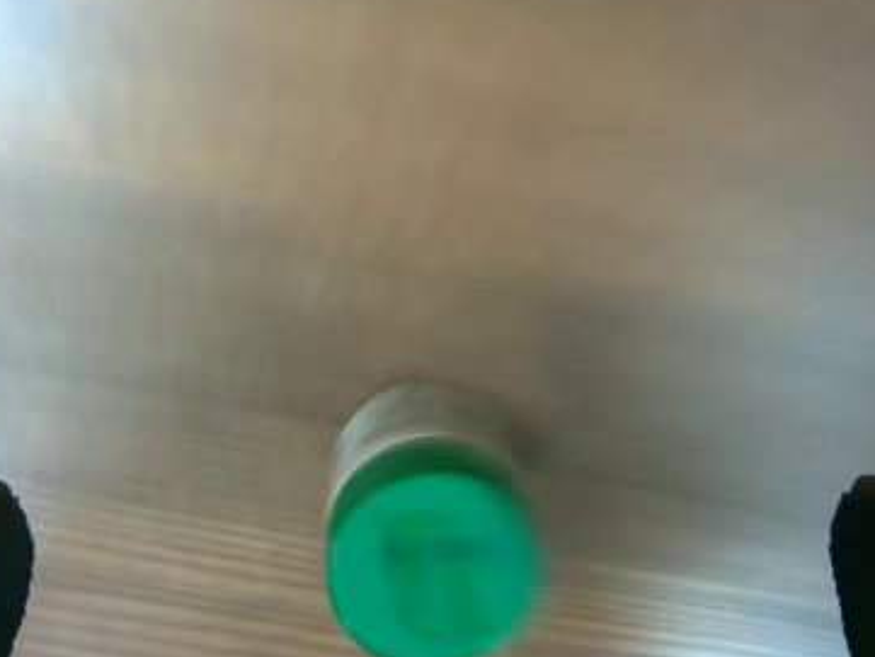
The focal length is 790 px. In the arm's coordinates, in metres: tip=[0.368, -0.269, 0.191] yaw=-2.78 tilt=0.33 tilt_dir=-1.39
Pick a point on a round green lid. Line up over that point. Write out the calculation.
Round green lid: at (430, 546)
Spot straight below the gripper: (401, 267)
Offset right in the picture ≈ 0.007 m
Offset up in the picture ≈ -0.067 m
Picture right, in the arm's axes = (cos(yaw), sin(yaw)) = (cos(-2.78), sin(-2.78)) = (-0.935, -0.354)
Picture up, in the arm's axes = (-sin(yaw), cos(yaw)) = (0.354, -0.935)
Move = offset right × picture right + offset up × picture up = 0.007 × (-0.935, -0.354) + (-0.067) × (0.354, -0.935) = (-0.030, 0.060) m
New position = tip + move = (0.368, -0.269) + (-0.030, 0.060) = (0.338, -0.209) m
Distance to move = √((-0.030)² + 0.060²) = 0.067 m
Lined up before moving (within 0.02 m)? 0.067 ≥ 0.02, so no
